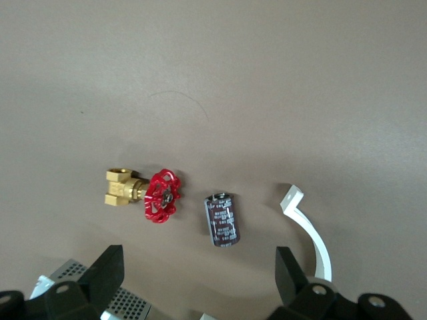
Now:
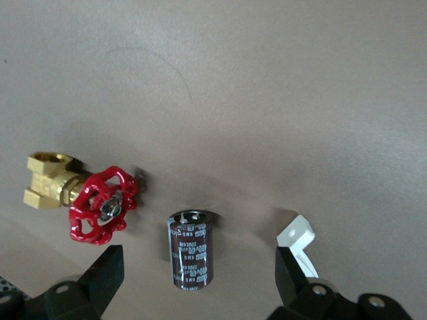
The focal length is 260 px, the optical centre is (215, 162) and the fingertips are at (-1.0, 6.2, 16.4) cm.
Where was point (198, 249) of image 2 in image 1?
[228, 215]
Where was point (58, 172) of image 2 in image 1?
[127, 178]
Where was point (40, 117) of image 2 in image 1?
[107, 145]
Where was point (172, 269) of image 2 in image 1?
[211, 233]
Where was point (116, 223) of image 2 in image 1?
[169, 207]
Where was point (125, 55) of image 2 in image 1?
[161, 96]
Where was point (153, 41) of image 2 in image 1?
[178, 85]
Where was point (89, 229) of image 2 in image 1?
[156, 210]
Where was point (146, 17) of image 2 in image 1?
[172, 71]
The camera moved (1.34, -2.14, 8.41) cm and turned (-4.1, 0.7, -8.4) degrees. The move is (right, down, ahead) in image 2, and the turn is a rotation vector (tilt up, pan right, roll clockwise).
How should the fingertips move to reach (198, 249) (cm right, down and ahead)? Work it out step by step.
Same point in image 1: (228, 215)
Lens distortion: small
With the camera's turn undone = (228, 215) rotated by (4.1, -0.7, 8.4) degrees = (218, 197)
Shift in y = 197 − 249 = -52 px
Pixels from centre = 197 − 162 = 35 px
Depth = (focal length × move down − pixels from centre × move ahead) / shift = (260 × (-2.14) − 35 × 8.41) / (-52) = (-556.4 − 294.35) / (-52) = -850.75 / (-52) = 16.4 cm
Right of the camera = (x − centre x) × depth / focal length = (198 − 215) × 16.4 / 260 = -1.1 cm
Down from the camera = (y − centre y) × depth / focal length = (249 − 162) × 16.4 / 260 = 5.5 cm
From the fingertips = (right, down, depth) − fingertips = (-1.1, 5.5, 16.4) − (-1.0, 6.2, 16.4) = (-0.1, -0.7, 0.0) cm
Would the fingertips close on that exact spot? yes
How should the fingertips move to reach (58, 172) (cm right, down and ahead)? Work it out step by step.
Same point in image 1: (127, 178)
Lens distortion: small
With the camera's turn undone = (127, 178) rotated by (4.1, -0.7, 8.4) degrees = (123, 146)
Shift in x = 123 − 58 = 65 px
Pixels from centre = 123 − 215 = -92 px
Depth = (focal length × move right − pixels from centre × move ahead) / shift = (260 × 1.34 − (-92) × 8.41) / 65 = (348.4 − (-773.72)) / 65 = 1122.12 / 65 = 17.3 cm
Right of the camera = (x − centre x) × depth / focal length = (58 − 215) × 17.3 / 260 = -10.4 cm
Down from the camera = (y − centre y) × depth / focal length = (172 − 162) × 17.3 / 260 = 0.7 cm
From the fingertips = (right, down, depth) − fingertips = (-10.4, 0.7, 17.3) − (-1.0, 6.2, 16.4) = (-9.4, -5.5, 0.9) cm
Would the fingertips close on that exact spot? no
